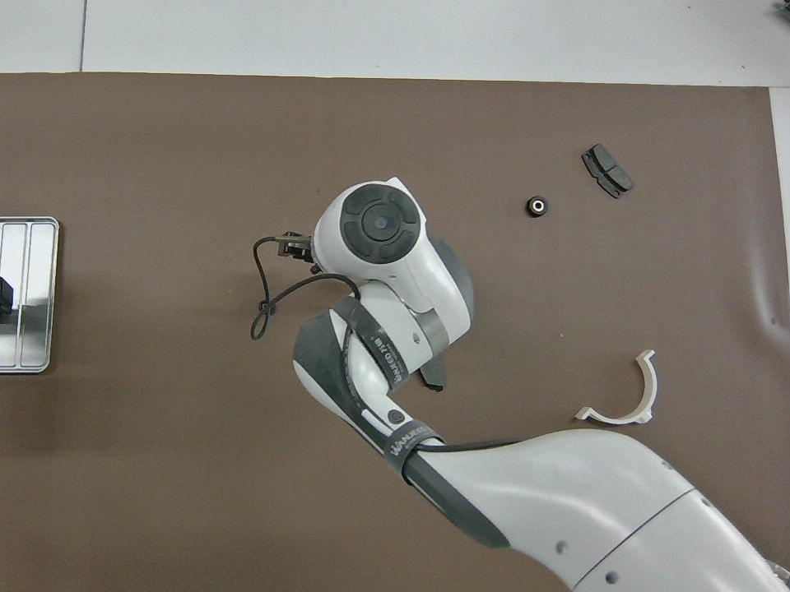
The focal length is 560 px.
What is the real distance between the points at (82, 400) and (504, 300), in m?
0.67
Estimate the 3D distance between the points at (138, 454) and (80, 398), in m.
0.12
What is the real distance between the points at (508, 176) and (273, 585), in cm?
72.6
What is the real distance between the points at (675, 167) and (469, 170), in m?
0.34
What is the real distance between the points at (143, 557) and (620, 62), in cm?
109.1
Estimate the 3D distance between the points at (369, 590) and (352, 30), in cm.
88.7
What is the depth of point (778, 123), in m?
0.93
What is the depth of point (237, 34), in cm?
94.3
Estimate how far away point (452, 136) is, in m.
0.92
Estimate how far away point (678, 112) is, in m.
0.93
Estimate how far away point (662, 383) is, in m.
0.86
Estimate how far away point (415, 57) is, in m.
0.94
